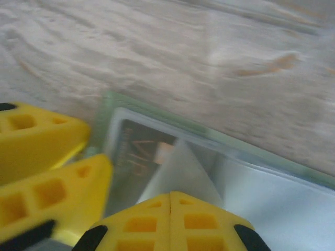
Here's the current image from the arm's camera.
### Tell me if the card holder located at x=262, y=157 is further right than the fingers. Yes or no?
Yes

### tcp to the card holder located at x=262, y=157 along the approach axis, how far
0.3 in

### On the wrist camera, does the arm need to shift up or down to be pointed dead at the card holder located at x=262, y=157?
Up

